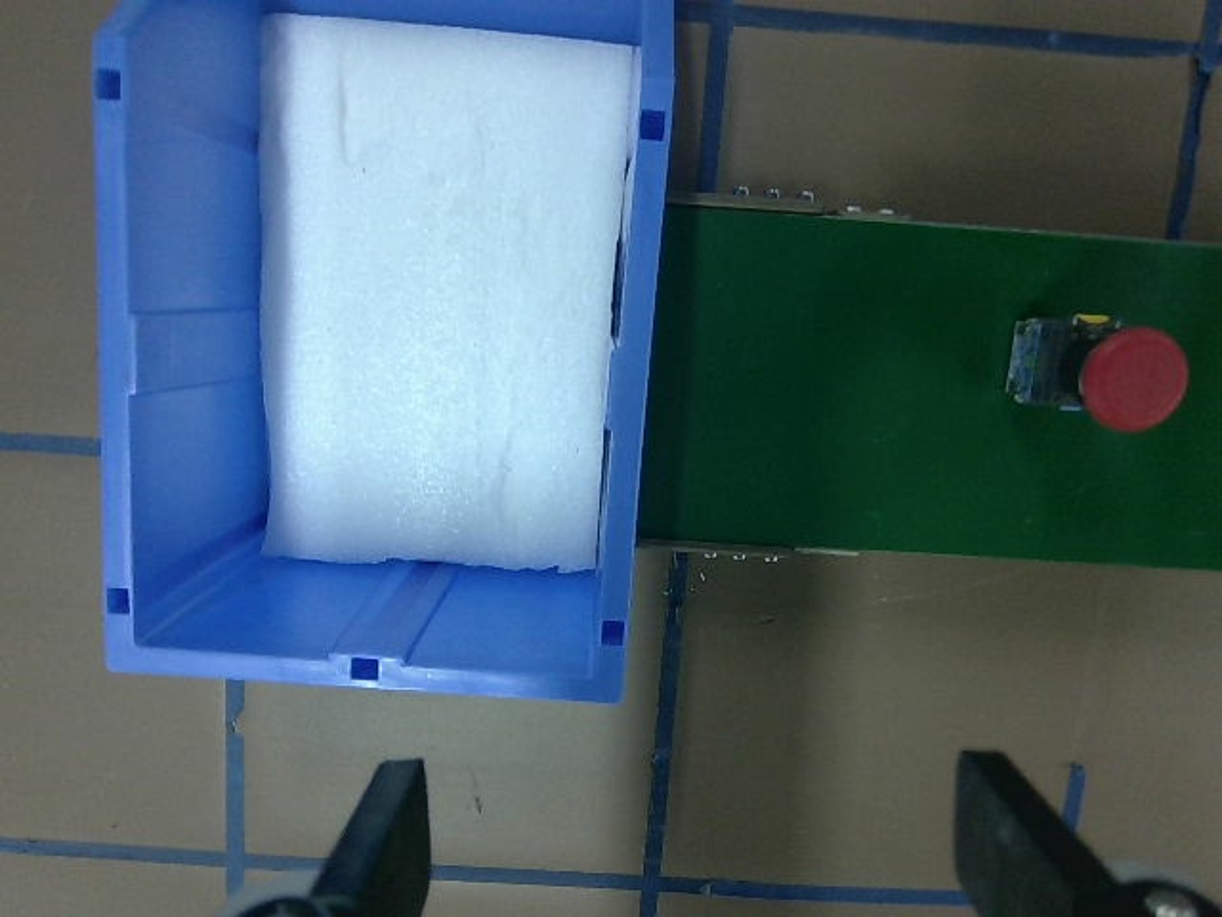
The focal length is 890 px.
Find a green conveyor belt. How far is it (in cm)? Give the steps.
Pixel: (833, 411)
Opposite edges: (929, 550), (945, 227)
Apparent size = sqrt((945 - 929)**2 + (550 - 227)**2) = 323 px
Actual size ~ 14.4 cm
Depth = focal length * actual size / apparent size = 890 * 14.4 / 323 = 39.7 cm
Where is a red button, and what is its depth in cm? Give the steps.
Pixel: (1135, 377)
Opposite edges: (1135, 329), (1135, 430)
Apparent size = 430 - 329 = 101 px
Actual size ~ 3.8 cm
Depth = focal length * actual size / apparent size = 890 * 3.8 / 101 = 33.5 cm
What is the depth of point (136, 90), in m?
0.316
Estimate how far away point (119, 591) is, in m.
0.338
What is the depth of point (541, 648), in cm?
37.2
